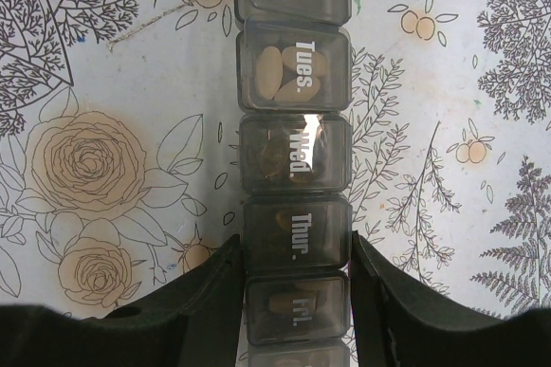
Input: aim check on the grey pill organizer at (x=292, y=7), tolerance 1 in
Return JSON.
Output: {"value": false}
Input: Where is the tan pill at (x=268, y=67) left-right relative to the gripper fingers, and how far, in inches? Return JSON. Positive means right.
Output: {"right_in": -0.4}
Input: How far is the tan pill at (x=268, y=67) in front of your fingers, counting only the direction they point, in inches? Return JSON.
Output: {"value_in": 1.1}
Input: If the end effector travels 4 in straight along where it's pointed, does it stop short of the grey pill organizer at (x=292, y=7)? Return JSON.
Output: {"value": false}
